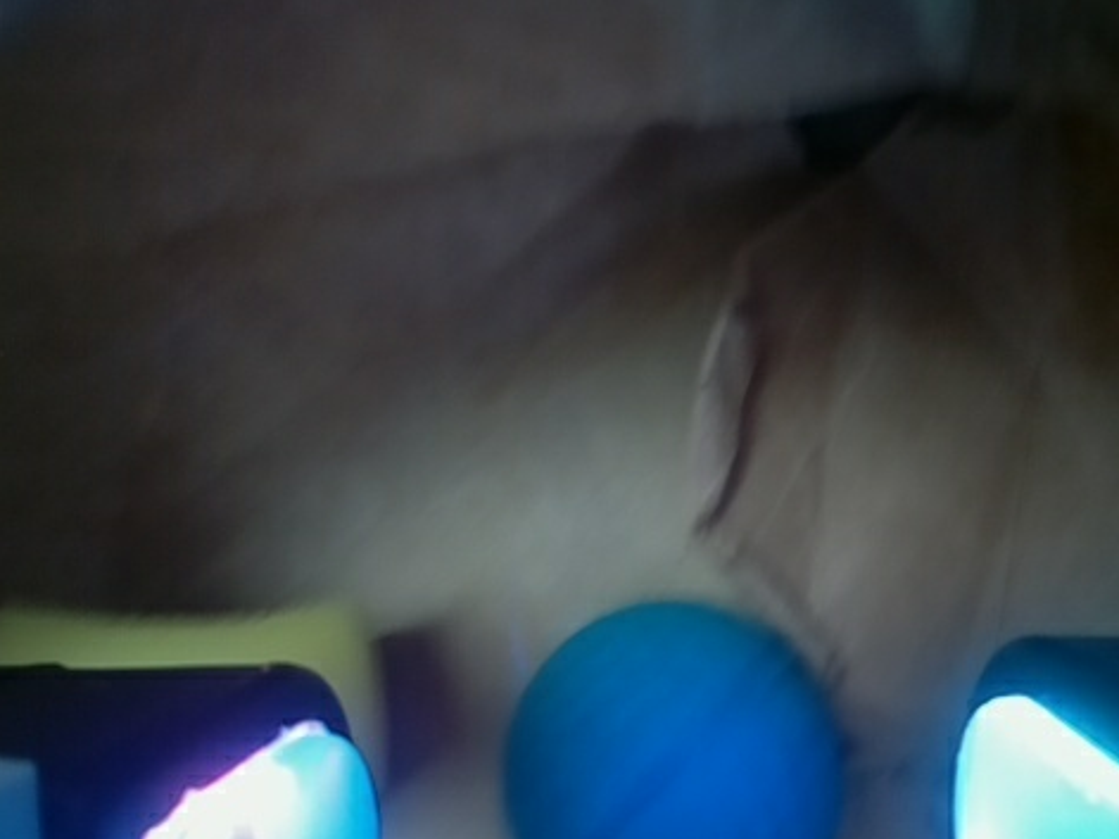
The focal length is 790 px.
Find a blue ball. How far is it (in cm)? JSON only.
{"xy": [675, 747], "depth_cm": 7.9}
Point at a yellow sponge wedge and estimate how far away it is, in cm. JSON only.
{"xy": [321, 640], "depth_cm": 9.9}
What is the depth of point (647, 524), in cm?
11.7
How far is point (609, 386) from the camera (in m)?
0.118
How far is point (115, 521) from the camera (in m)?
0.114
